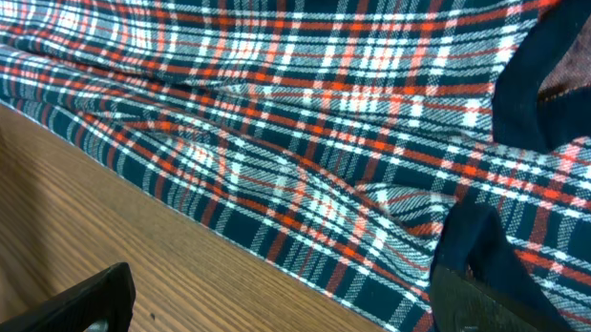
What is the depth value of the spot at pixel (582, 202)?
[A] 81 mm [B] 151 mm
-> B
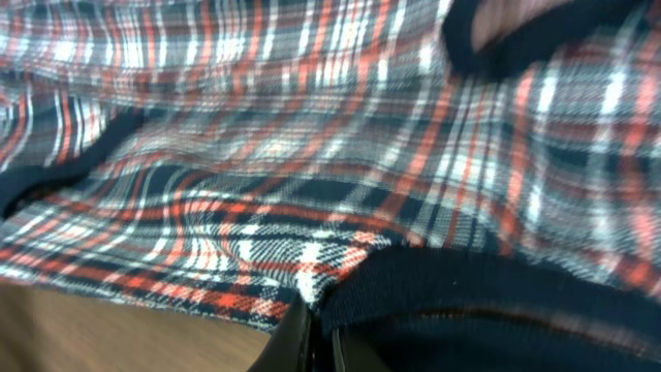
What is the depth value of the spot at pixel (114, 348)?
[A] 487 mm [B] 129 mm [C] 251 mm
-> C
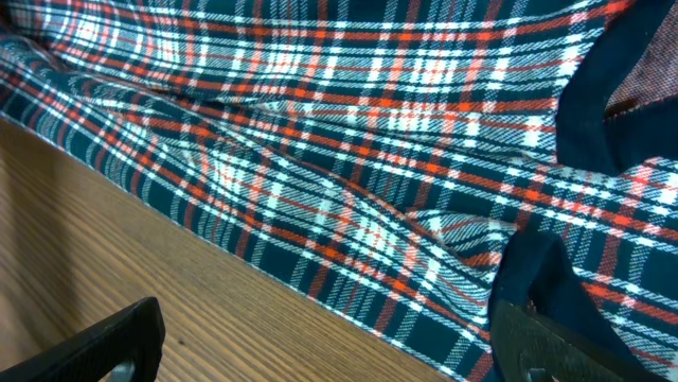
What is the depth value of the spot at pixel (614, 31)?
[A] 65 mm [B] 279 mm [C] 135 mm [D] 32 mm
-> C
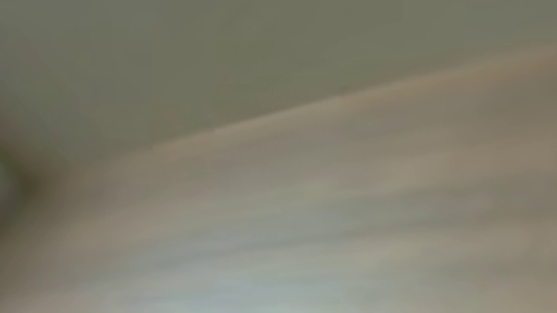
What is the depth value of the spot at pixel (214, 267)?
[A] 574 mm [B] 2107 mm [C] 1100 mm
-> A
